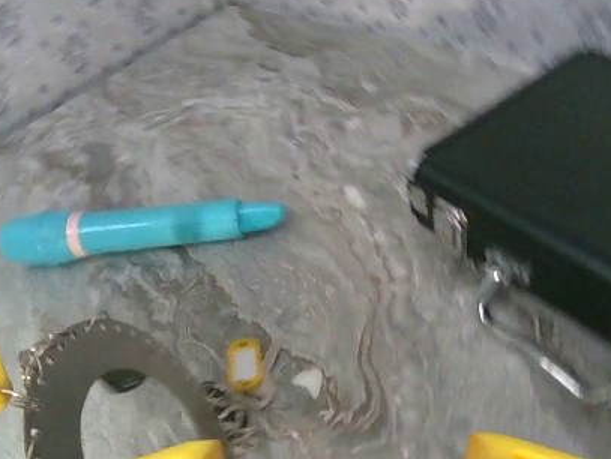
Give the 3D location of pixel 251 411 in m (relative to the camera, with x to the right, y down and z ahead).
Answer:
(-0.033, 0.113, 0.364)

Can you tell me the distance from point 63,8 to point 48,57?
0.06 metres

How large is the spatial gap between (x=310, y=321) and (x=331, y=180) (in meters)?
0.15

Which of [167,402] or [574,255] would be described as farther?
[167,402]

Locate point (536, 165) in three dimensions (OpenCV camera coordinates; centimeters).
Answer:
(15.1, -4.2, 37.6)

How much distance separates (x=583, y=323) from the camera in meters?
0.34

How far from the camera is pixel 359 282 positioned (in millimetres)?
422

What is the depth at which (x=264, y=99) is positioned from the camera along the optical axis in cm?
64.5

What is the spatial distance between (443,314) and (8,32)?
0.62 metres

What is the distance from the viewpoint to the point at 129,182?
58.2cm

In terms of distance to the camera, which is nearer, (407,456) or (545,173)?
(407,456)

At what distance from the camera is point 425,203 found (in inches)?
16.26

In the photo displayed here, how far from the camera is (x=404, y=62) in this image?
644 millimetres

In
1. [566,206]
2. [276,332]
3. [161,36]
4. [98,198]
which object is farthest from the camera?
[161,36]

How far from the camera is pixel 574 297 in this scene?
335 mm

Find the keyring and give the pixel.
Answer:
(83, 386)

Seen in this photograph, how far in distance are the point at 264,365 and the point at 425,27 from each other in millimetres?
475

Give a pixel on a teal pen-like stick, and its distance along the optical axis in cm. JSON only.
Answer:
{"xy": [143, 228], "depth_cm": 47.5}

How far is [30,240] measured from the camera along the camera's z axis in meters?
0.48
